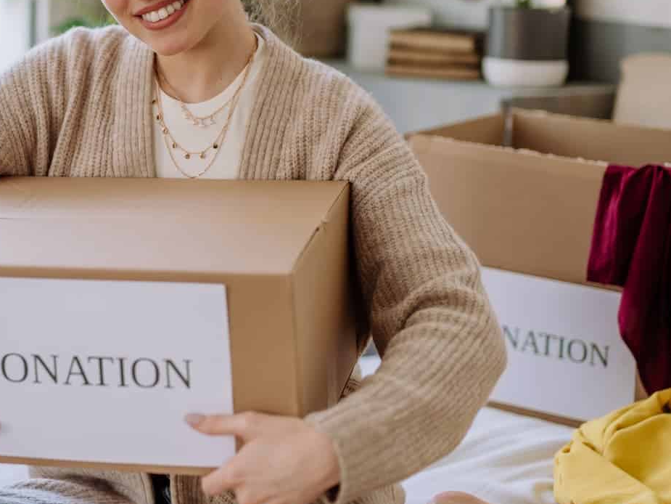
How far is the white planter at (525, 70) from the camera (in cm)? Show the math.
Opposite edges: (482, 71), (567, 75)
Physical size ~ 14.6 cm
Size in pixels = sqrt((567 - 482)**2 + (75 - 71)**2) = 85 px
Focal length ~ 1410 px
Depth = focal length * physical size / size in pixels = 1410 * 14.6 / 85 = 242.2 cm
